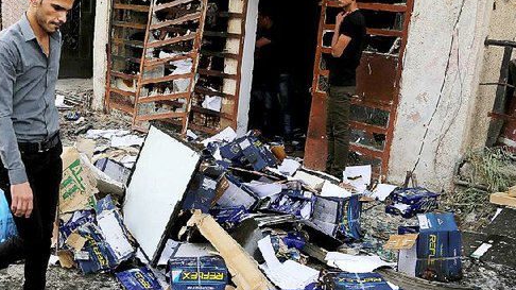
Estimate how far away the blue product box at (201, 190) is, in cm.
412.9
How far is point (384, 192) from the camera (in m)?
5.699
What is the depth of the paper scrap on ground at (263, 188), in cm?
500.4
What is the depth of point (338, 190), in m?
5.332
